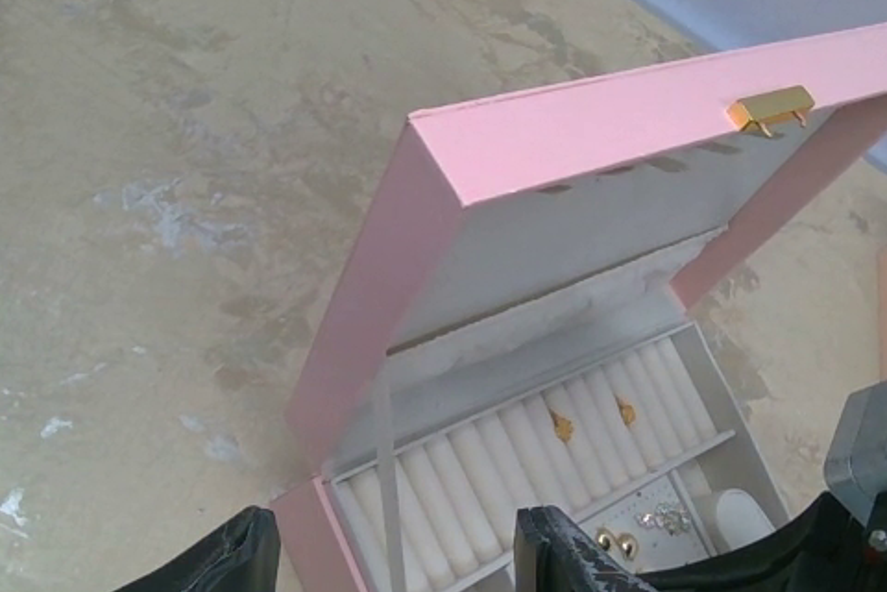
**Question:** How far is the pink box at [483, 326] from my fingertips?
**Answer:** Approximately 6.8 inches.

